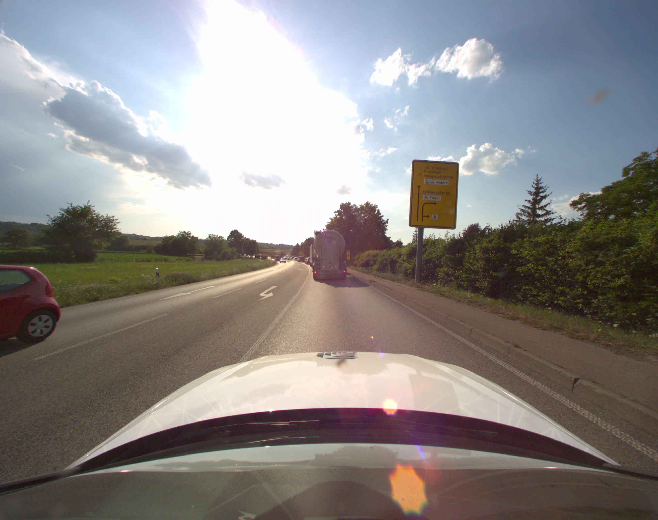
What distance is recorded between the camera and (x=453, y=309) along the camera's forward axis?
6712 millimetres

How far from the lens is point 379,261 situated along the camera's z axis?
23.9 m

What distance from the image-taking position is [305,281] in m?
17.0

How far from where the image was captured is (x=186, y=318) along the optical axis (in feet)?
20.7

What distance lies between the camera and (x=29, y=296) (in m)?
4.47

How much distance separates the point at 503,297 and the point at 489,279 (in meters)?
0.65

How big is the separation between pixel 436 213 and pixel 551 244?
22.8ft

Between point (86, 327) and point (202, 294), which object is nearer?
point (86, 327)

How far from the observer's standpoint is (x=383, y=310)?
746cm

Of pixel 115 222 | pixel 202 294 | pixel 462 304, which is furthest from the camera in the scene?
pixel 115 222

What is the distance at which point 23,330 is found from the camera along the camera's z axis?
14.3 feet

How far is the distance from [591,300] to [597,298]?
0.37ft

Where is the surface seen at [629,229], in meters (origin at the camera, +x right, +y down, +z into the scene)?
(6.52, -0.63, 5.43)

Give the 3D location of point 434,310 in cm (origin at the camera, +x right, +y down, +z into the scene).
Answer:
(268, 135, 653)

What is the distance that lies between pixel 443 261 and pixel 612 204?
29923mm

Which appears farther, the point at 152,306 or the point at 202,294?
the point at 202,294

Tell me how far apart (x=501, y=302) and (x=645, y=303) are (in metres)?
2.62

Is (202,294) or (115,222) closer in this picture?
(202,294)

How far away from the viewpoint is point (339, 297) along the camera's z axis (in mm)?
9860

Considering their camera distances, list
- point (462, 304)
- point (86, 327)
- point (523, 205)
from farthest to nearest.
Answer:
point (523, 205), point (462, 304), point (86, 327)

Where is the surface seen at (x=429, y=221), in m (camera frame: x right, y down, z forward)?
(4.96, -1.89, 12.70)

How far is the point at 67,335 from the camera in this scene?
4.96 meters

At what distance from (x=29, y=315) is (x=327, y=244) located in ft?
49.0
